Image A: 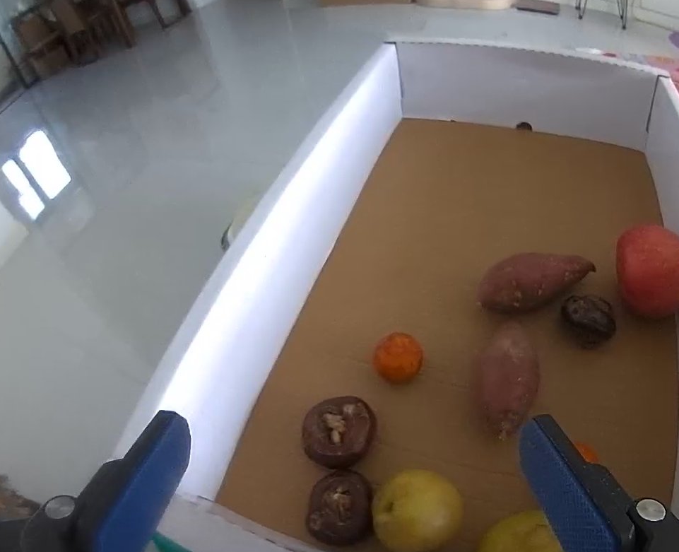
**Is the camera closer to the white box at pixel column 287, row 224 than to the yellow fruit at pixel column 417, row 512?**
no

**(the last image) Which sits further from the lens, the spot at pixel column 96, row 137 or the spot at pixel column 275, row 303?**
the spot at pixel column 96, row 137

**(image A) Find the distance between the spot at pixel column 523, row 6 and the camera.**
81.1 in

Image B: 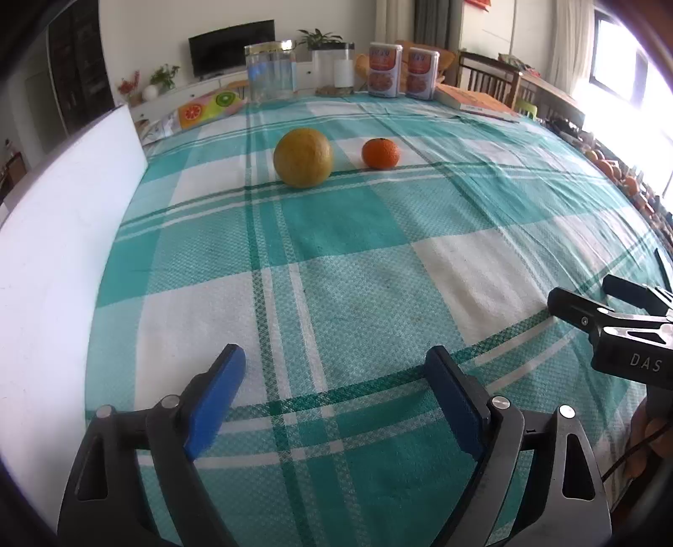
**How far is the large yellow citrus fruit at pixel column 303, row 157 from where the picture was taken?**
6.9 in

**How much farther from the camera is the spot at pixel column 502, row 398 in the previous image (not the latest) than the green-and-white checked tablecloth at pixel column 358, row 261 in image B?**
2.9 in

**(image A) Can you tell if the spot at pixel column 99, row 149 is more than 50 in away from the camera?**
yes

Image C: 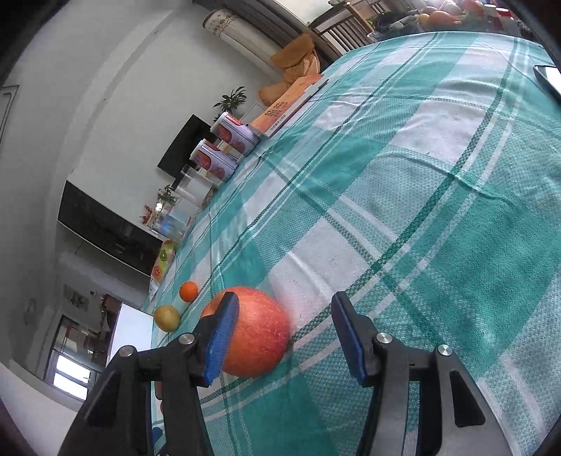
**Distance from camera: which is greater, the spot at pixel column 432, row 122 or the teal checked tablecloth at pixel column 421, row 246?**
the spot at pixel column 432, row 122

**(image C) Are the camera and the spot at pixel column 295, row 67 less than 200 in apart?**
yes

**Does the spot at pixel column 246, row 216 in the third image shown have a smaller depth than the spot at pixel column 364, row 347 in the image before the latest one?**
no

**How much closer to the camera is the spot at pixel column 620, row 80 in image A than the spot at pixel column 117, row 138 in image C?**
66.6 in

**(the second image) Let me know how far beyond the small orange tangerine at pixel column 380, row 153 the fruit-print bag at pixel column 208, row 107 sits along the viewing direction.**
4.8 in

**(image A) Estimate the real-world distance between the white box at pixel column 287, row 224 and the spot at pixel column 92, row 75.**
149.0 in

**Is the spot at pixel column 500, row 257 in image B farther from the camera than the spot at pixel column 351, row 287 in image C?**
yes

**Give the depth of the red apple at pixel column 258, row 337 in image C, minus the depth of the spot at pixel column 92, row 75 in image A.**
-112.7 in

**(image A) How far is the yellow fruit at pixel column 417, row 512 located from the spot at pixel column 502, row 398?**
3.2 in

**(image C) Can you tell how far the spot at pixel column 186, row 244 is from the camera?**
21.2 in

